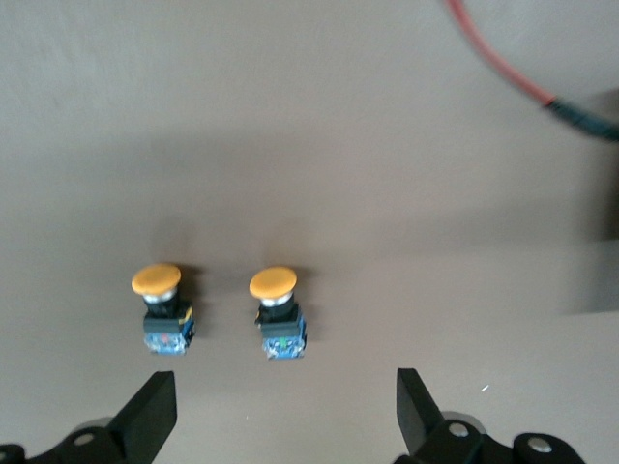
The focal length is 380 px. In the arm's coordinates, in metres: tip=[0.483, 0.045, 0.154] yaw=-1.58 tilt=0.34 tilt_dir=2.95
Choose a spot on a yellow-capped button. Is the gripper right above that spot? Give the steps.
Yellow-capped button: at (272, 282)
Going straight down, the gripper lands at: (311, 231)
Error right in the picture ≈ -0.032 m
Error up in the picture ≈ -0.035 m
Picture right, in the arm's axes = (cos(yaw), sin(yaw)) = (cos(-1.58), sin(-1.58)) = (-0.009, -1.000)
Picture up, in the arm's axes = (-sin(yaw), cos(yaw)) = (1.000, -0.009)
Move = error right * picture right + error up * picture up = -0.032 * (-0.009, -1.000) + (-0.035) * (1.000, -0.009) = (-0.035, 0.032) m
Target = tip + move = (0.483, 0.045) + (-0.035, 0.032) = (0.448, 0.077) m
Distance to move = sqrt((-0.035)^2 + 0.032^2) = 0.047 m
Lined up (within 0.02 m)? 0.047 >= 0.02, so no
